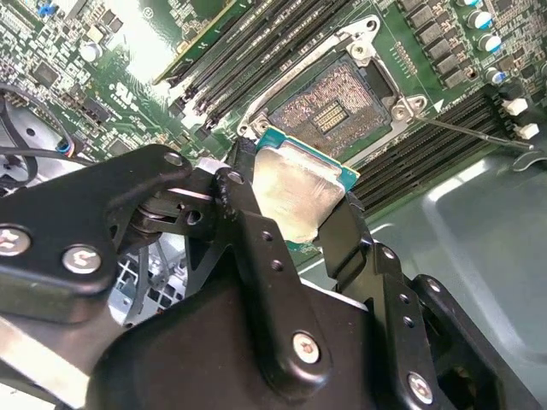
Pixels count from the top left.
I want to know how far the point at column 514, row 196 is from the camera. (Unit: centimetres) about 19.8 cm
The point at column 236, row 249 and the point at column 268, row 20: which of them is farther from the lens? the point at column 268, row 20
Which sits in front relative to the camera, the point at column 117, row 267 or the point at column 438, row 104? the point at column 117, row 267
How far does the point at column 119, row 14 lie from the point of view of this shot? (Unit: centimetres) about 18.0 cm
Estimate the camera's range to the point at column 334, row 33. (Unit: centimetres) about 18.1 cm
Estimate the distance that separates the point at column 119, row 14 and the point at column 236, row 249. (Unit: centimetres) about 16.6 cm
